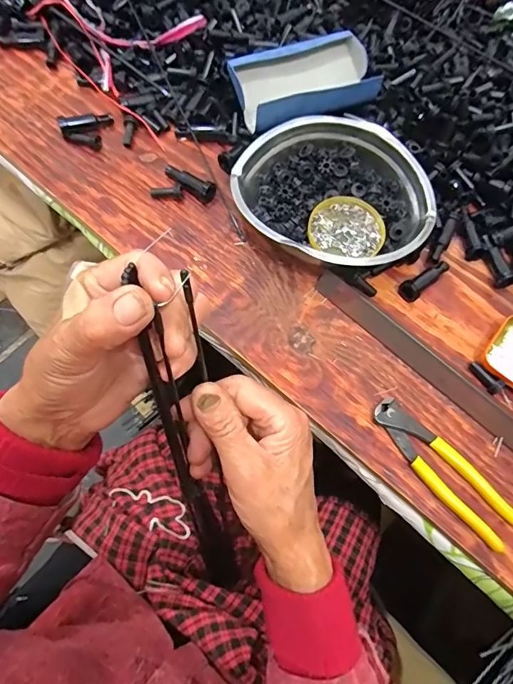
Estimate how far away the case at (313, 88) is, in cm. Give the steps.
Opposite edges: (242, 115), (382, 77)
Physical size ≈ 17.4 cm
Size in pixels = √((382 − 242)² + (115 − 77)²) = 145 px
Focal length ≈ 460 px
Depth = focal length × physical size ÷ size in pixels = 460 × 17.4 ÷ 145 = 55.2 cm
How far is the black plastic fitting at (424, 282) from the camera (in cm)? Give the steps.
Opposite edges: (402, 298), (443, 261)
Physical size ≈ 6.2 cm
Size in pixels = √((443 − 402)² + (298 − 261)²) = 55 px
Depth = focal length × physical size ÷ size in pixels = 460 × 6.2 ÷ 55 = 51.9 cm
